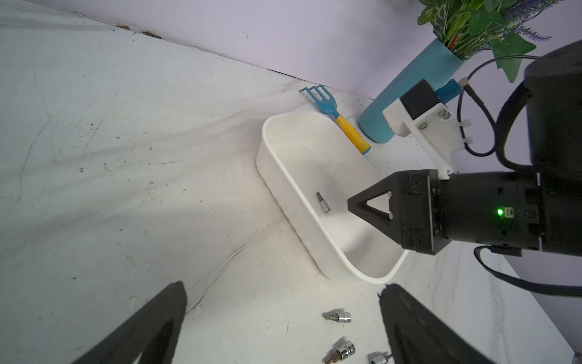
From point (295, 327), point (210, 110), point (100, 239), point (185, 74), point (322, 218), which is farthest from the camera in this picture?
point (185, 74)

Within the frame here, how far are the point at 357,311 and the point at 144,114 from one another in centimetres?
37.9

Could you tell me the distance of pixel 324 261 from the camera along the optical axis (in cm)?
24.9

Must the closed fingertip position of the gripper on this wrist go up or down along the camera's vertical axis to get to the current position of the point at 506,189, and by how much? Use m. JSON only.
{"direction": "up", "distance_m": 0.044}

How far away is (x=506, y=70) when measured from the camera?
310mm

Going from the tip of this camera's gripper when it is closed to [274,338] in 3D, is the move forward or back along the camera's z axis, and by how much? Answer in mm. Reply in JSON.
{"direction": "forward", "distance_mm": 115}

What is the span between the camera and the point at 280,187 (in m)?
0.27

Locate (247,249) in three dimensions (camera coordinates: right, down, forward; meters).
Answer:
(-0.046, 0.079, 0.246)

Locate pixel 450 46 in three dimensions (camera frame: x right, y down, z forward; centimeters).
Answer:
(30.8, -23.3, 38.2)

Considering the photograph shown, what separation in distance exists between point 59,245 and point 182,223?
9.7cm

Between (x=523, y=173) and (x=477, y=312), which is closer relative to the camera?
(x=523, y=173)

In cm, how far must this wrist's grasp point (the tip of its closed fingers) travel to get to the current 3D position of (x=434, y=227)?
14.4

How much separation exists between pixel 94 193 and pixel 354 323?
1.064 feet

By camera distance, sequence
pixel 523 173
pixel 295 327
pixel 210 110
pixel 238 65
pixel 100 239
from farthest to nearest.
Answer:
pixel 238 65 > pixel 210 110 > pixel 295 327 > pixel 100 239 > pixel 523 173

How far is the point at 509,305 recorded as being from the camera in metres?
0.41

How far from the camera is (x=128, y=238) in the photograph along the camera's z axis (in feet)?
0.66

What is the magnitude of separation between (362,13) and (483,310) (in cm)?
60.6

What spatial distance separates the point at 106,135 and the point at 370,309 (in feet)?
1.29

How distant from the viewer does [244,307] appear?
0.701 ft

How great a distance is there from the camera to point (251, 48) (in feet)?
1.45

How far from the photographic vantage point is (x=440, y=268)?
38.2 centimetres

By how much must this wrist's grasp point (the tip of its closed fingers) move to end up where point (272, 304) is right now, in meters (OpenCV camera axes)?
(-0.015, 0.079, 0.131)

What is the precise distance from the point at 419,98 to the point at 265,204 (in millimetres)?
212

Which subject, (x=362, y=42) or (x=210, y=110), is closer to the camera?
(x=210, y=110)

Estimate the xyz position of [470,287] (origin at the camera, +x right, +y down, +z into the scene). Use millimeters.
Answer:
(354, 193, 391)

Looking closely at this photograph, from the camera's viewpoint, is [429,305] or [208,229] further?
[429,305]

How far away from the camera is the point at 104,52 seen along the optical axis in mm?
310
